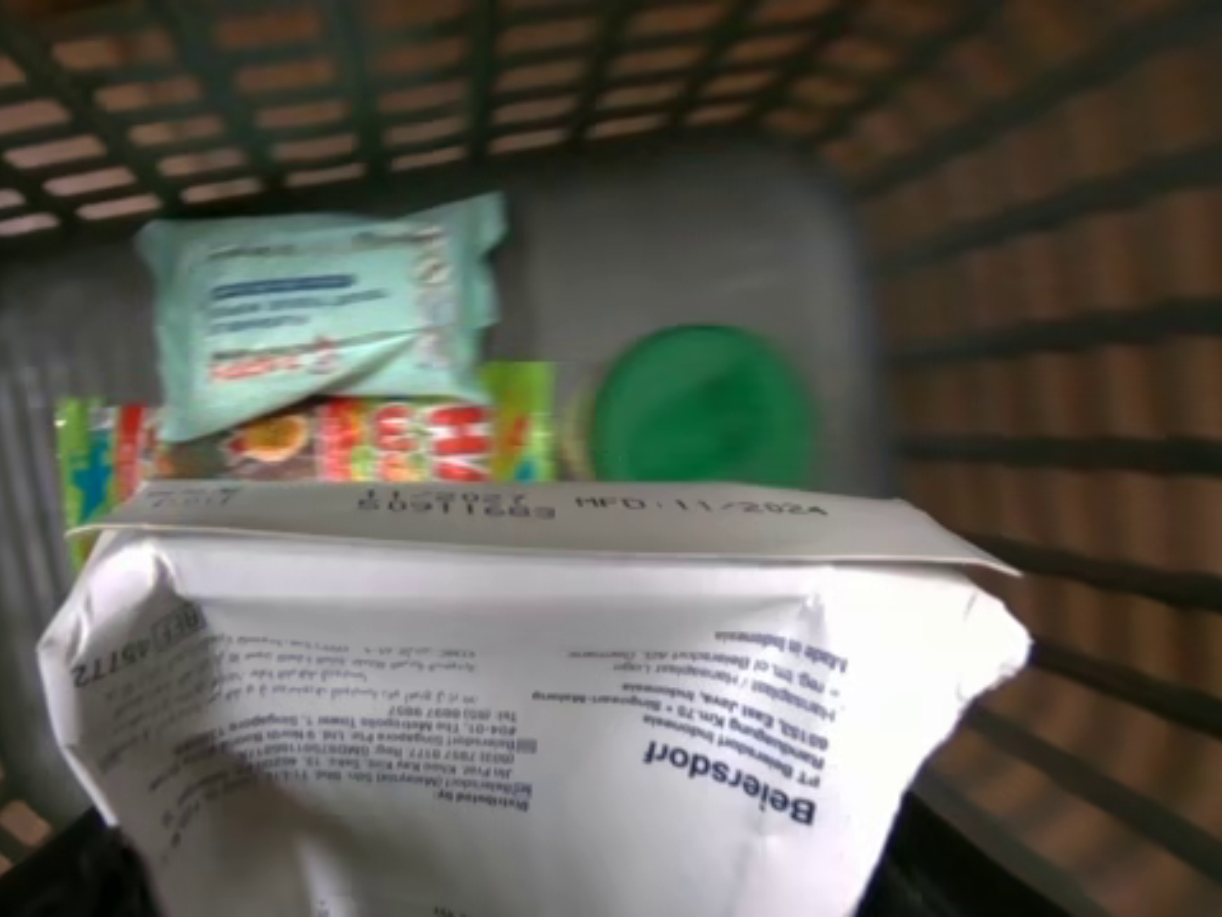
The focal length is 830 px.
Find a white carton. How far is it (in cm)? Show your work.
Pixel: (561, 699)
Endpoints: (49, 699), (971, 699)
Span in the image = 971 - 49 = 922 px
True span ≈ 7.4 cm
Distance from the camera = focal length × true span / span in the image = 830 × 7.4 / 922 = 6.7 cm
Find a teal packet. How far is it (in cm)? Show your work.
Pixel: (319, 304)
Endpoints: (155, 332), (495, 304)
Span in the image = √((495 - 155)² + (332 - 304)²) = 341 px
True span ≈ 11.8 cm
Distance from the camera = focal length × true span / span in the image = 830 × 11.8 / 341 = 28.7 cm
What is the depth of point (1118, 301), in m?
0.216
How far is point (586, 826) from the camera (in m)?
0.076
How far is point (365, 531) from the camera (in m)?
0.069
